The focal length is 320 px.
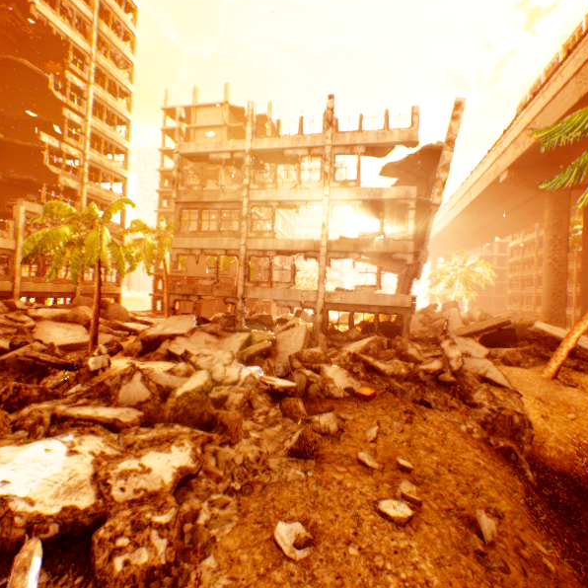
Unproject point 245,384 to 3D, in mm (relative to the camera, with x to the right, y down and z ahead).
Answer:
(-1515, 2795, 9915)

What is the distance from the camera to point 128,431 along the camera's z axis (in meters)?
6.22

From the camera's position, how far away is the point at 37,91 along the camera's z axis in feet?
95.4

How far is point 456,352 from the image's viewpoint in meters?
11.7

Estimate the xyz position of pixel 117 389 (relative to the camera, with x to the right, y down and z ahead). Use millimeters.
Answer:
(-3927, 2112, 7142)

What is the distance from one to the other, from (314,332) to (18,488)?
15.2 m

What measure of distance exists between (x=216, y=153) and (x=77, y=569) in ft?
67.6

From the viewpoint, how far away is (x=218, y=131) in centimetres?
4530

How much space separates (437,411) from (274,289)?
11.7 metres

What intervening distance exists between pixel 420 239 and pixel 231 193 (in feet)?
40.9

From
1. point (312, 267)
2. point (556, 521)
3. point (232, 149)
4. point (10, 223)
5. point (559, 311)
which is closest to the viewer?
point (556, 521)

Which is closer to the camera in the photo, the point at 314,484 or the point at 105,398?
the point at 314,484

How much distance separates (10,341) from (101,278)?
5.85 metres

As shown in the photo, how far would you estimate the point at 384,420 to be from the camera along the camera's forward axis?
26.8 ft

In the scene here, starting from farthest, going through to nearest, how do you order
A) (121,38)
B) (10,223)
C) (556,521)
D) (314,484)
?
(121,38) > (10,223) > (556,521) > (314,484)

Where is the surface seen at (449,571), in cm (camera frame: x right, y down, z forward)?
(203, 362, 416)

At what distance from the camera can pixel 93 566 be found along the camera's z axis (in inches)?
146

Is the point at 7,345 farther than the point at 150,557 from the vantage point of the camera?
Yes

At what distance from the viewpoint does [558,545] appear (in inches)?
228

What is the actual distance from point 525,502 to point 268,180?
48351 millimetres

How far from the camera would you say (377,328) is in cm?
1787

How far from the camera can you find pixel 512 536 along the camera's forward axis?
17.2 feet

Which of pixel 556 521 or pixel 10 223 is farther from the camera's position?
pixel 10 223
